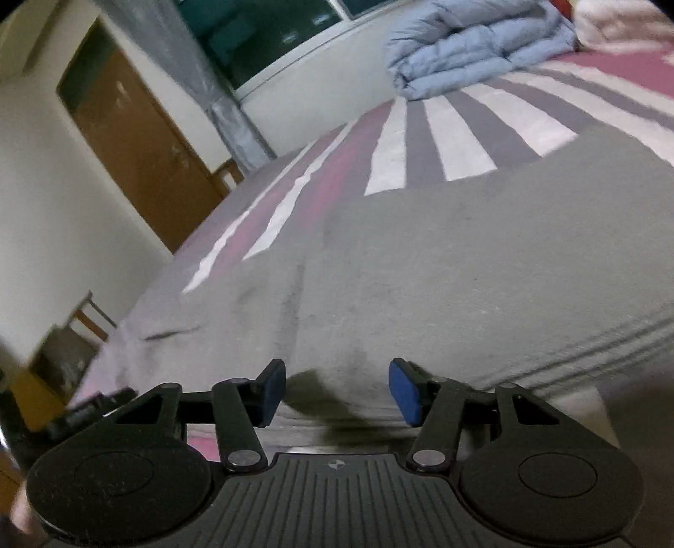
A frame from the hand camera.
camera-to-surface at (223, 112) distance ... 1.54 m
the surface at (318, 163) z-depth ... 0.67 m
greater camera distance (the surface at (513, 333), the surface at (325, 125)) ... the surface at (325, 125)
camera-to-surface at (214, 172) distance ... 1.93 m
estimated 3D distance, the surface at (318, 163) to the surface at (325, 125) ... 1.18 m
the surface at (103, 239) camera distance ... 2.07 m
